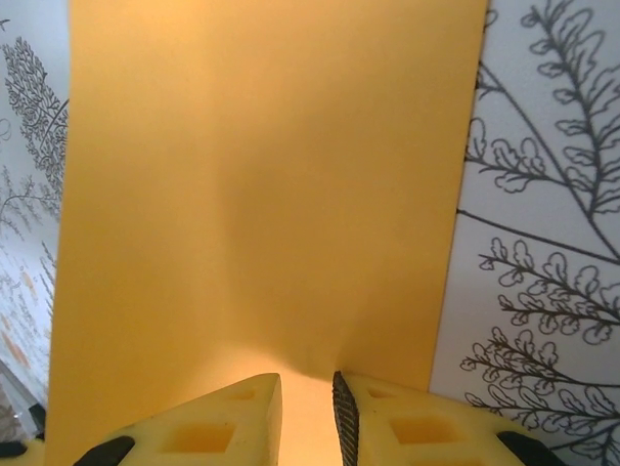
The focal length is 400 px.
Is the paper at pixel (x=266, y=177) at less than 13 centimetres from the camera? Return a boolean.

True

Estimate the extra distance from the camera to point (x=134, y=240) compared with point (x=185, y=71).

4.1 centimetres

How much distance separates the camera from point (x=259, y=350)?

10.7 centimetres

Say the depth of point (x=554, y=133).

4.9 centimetres

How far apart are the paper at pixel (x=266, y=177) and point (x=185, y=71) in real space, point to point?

3.0 centimetres

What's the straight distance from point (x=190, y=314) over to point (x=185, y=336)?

1.1 centimetres

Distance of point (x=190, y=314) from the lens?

12.3 centimetres

